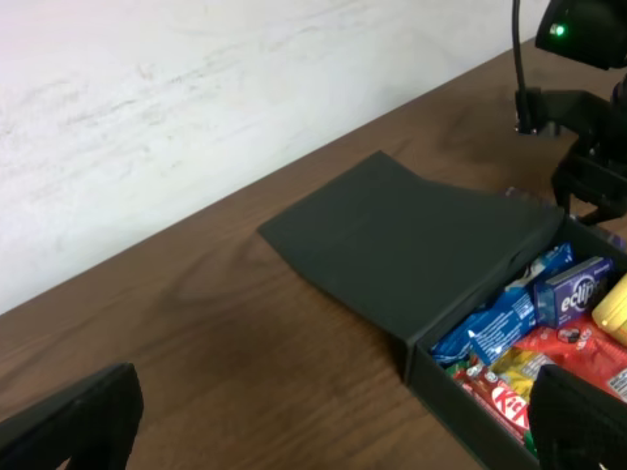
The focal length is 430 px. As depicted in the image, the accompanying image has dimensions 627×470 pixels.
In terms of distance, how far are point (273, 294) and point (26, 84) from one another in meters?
0.294

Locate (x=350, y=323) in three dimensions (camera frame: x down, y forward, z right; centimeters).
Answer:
(8.8, 42.1, 3.7)

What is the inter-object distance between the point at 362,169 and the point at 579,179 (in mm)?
262

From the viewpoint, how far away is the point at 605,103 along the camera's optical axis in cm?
36.5

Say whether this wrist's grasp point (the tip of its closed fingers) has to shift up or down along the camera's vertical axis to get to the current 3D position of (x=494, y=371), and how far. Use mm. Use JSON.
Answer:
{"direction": "down", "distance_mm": 79}

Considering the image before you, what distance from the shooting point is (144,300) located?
1.527 feet

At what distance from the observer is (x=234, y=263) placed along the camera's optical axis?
0.484m

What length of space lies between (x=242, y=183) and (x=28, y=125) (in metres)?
0.243

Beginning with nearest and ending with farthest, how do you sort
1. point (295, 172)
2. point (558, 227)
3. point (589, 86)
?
point (558, 227) → point (295, 172) → point (589, 86)

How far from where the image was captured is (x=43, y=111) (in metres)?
0.394

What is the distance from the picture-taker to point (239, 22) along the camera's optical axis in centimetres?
44.2

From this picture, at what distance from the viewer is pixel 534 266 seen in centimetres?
38.0

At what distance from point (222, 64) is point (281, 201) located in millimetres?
172

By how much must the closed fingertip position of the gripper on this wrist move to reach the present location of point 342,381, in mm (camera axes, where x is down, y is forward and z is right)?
(100, 289, 24)

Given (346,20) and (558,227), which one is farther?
(346,20)

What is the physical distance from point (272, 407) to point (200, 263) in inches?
7.45

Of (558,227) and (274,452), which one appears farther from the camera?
(558,227)

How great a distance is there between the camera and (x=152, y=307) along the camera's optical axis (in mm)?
459

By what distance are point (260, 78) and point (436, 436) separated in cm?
41.2

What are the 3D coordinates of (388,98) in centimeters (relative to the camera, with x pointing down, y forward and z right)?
(-20.2, 62.4, 11.2)

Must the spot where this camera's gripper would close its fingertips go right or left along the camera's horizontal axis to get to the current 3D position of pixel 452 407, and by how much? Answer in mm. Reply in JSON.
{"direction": "right", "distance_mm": 105}

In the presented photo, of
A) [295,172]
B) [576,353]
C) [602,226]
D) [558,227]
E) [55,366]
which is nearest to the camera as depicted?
[576,353]

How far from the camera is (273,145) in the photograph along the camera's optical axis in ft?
1.838

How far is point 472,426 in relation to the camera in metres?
0.312

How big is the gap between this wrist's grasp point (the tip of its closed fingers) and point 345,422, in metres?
0.297

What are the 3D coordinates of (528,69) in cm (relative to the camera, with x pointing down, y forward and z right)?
(-26.6, 66.4, 34.5)

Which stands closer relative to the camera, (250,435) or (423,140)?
(250,435)
